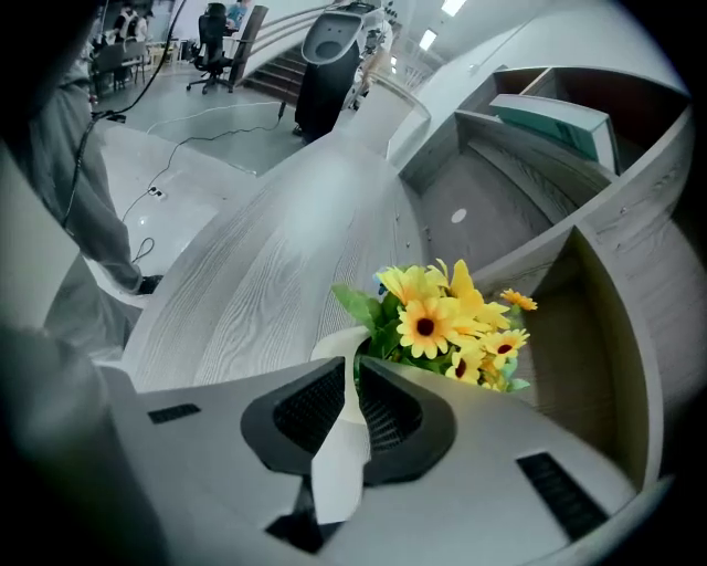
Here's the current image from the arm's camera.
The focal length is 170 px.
[request] Could you estimate how far point x=251, y=188 is from the camera? Roughly is fine.
[reply] about 215 millimeters
[request] I'd like to know which is nearer the camera: the tabletop seen at x=287, y=265 or point x=441, y=137.
[reply] the tabletop seen at x=287, y=265
[request] Estimate, in the real 3D scene, the distance from the tabletop seen at x=287, y=265 to point x=441, y=137. Roughly is fine.
[reply] about 640 millimeters
[request] Does the camera see point x=341, y=174 from a shorter distance than point x=409, y=396? Answer yes or no.
[reply] no
[request] what is distance between point x=341, y=174 and point x=316, y=427
Roughly is fine.
[reply] about 451 millimeters
[request] distance camera point x=316, y=427
Roughly is fine.
[reply] about 74 millimeters
